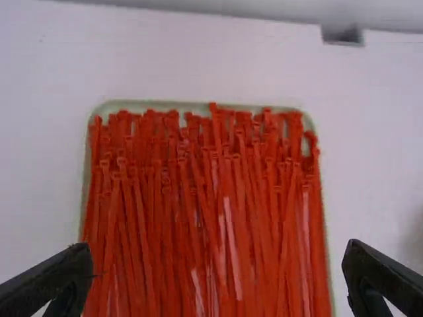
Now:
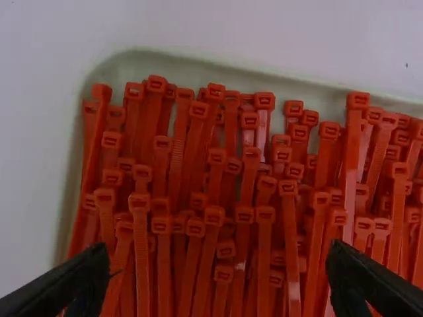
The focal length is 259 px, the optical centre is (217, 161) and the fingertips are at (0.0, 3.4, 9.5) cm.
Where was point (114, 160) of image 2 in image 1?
[107, 148]
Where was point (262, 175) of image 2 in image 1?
[178, 145]
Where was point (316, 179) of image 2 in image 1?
[204, 143]
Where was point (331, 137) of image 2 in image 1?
[206, 123]
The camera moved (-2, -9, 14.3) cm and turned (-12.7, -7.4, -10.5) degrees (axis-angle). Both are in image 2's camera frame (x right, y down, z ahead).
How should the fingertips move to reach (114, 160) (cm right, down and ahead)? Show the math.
In image 1: (107, 148)
Lens distortion: small
Corrected for the turn = (107, 148) rotated by (12.7, 7.4, 10.5) degrees = (150, 74)
Shift in y = 74 - 160 = -86 px
Pixels from centre = 74 - 161 = -87 px
Depth = (focal length * move down - pixels from centre * move ahead) / shift = (259 * (-9) - (-87) * 14.3) / (-86) = (-2331 - (-1244.1)) / (-86) = -1086.9 / (-86) = 12.6 cm
Right of the camera = (x - centre x) * depth / focal length = (114 - 217) * 12.6 / 259 = -5.0 cm
Down from the camera = (y - centre y) * depth / focal length = (160 - 161) * 12.6 / 259 = 0.0 cm
Offset = (right, down, depth) - fingertips = (-5.0, 0.0, 12.6) - (0.0, 3.4, 9.5) = (-5.0, -3.4, 3.1) cm
Between the fingers? no
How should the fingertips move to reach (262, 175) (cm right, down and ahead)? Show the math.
In image 1: (178, 145)
Lens distortion: small
Corrected for the turn = (178, 145) rotated by (12.7, 7.4, 10.5) degrees = (220, 82)
Shift in y = 82 - 175 = -93 px
Pixels from centre = 82 - 161 = -79 px
Depth = (focal length * move down - pixels from centre * move ahead) / shift = (259 * (-9) - (-79) * 14.3) / (-93) = (-2331 - (-1129.7)) / (-93) = -1201.3 / (-93) = 12.9 cm
Right of the camera = (x - centre x) * depth / focal length = (262 - 217) * 12.9 / 259 = 2.2 cm
Down from the camera = (y - centre y) * depth / focal length = (175 - 161) * 12.9 / 259 = 0.7 cm
Offset = (right, down, depth) - fingertips = (2.2, 0.7, 12.9) - (0.0, 3.4, 9.5) = (2.2, -2.7, 3.4) cm
Between the fingers? no
